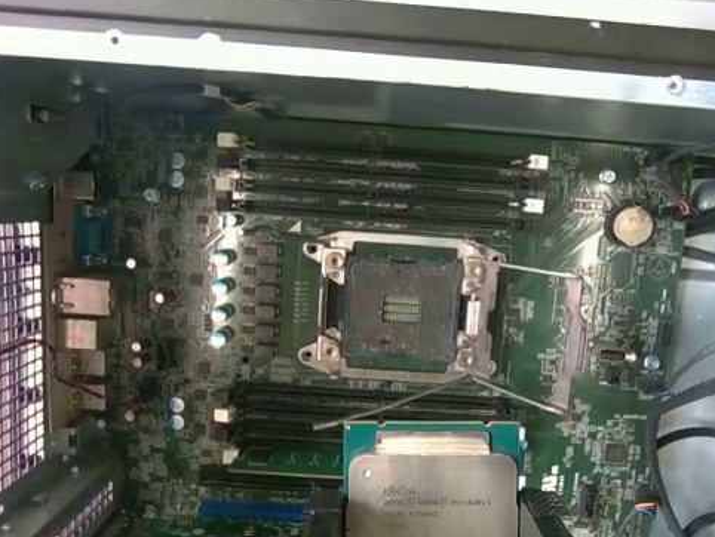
Depth estimate for the point at (697,524), please. (Unit: mm)
300
So how much further back is the socket at (398,310) than the cpu at (430,516), then? (Unit: mm)
156
Say the depth of the point at (316,322). (Unit: mm)
308
What's the range from the camera to the point at (634,199)? (Unit: mm)
293
What's the range from the camera to the point at (539,9)? (Unit: mm)
311
